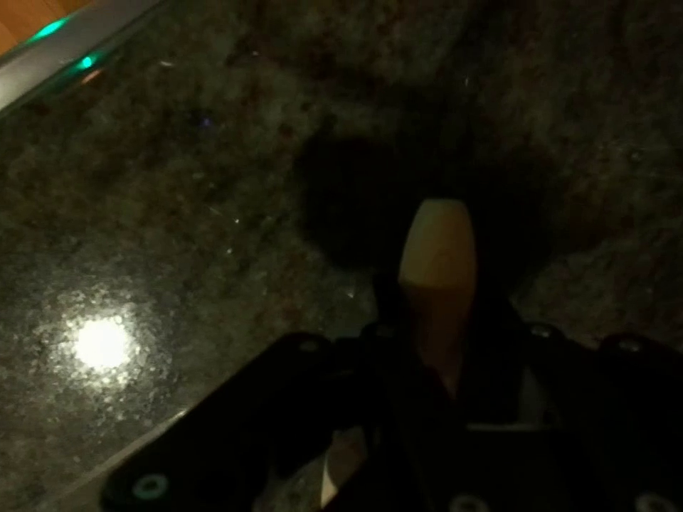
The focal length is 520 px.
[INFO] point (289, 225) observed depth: 177 millimeters.
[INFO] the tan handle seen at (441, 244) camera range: 152 millimeters.
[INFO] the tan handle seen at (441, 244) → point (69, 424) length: 143 millimeters.
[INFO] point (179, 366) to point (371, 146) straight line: 102 millimeters.
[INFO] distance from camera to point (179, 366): 184 millimeters.
